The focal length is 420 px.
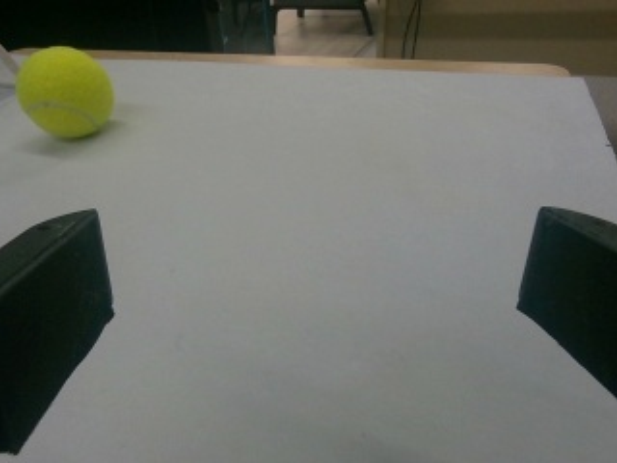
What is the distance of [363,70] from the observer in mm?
404

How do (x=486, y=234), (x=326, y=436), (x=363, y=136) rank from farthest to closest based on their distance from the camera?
1. (x=363, y=136)
2. (x=486, y=234)
3. (x=326, y=436)

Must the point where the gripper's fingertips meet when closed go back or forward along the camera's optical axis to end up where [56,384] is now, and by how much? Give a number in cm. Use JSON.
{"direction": "back", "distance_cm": 4.3}

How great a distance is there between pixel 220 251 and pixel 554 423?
0.148 m

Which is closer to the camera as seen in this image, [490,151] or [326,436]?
[326,436]

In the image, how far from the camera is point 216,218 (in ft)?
0.750

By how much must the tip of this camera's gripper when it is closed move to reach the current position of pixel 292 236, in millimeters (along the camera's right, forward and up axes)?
(-11, 99, 4)

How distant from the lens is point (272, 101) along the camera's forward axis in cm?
36.0

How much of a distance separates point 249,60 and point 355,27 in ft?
8.908

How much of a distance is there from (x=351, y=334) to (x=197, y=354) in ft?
0.196

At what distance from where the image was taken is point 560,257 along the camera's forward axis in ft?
0.273

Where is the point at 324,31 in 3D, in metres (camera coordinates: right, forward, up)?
(0.111, 2.922, 1.392)

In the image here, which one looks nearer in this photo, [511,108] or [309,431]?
[309,431]

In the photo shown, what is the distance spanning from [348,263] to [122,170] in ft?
0.582

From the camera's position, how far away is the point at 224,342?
6.41 inches

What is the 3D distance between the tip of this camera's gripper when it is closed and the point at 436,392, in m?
0.068

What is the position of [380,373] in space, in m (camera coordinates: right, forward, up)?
(0.025, 0.148, -0.050)

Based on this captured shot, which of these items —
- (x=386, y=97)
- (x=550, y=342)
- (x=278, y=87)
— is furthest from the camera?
(x=278, y=87)

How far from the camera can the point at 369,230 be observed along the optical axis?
21.2 cm

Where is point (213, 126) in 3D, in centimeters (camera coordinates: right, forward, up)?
(-7.6, 32.7, 8.3)

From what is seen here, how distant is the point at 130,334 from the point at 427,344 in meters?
0.117

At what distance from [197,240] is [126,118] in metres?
0.197

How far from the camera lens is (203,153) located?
29.1 centimetres

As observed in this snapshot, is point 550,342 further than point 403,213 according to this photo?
No

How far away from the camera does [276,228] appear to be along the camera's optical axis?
0.715ft

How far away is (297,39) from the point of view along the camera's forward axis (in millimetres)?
2800

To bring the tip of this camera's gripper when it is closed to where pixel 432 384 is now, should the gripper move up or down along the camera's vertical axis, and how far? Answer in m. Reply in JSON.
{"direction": "down", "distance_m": 0.045}
